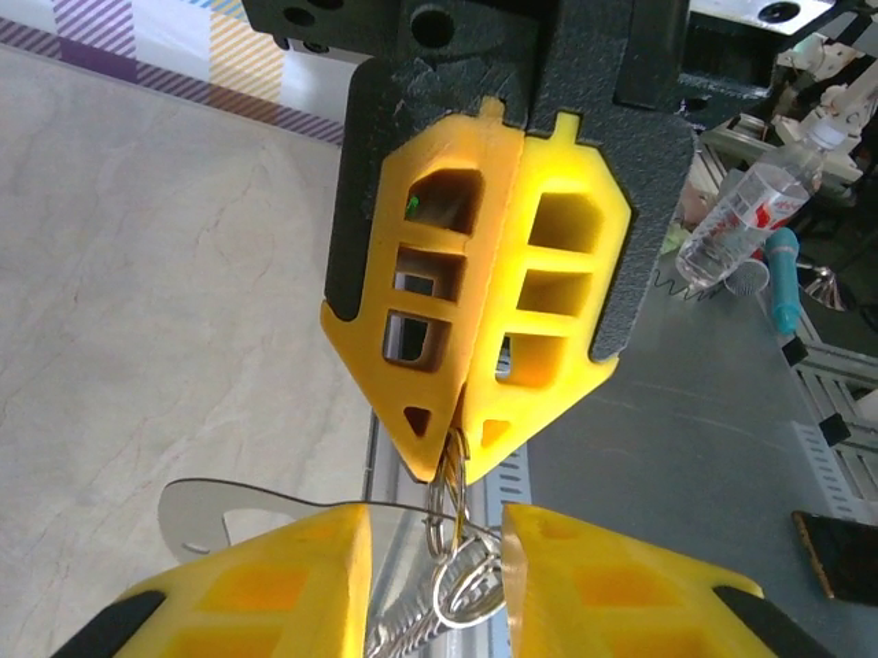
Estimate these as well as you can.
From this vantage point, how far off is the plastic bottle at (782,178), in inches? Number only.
24

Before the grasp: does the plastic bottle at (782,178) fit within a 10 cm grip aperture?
yes

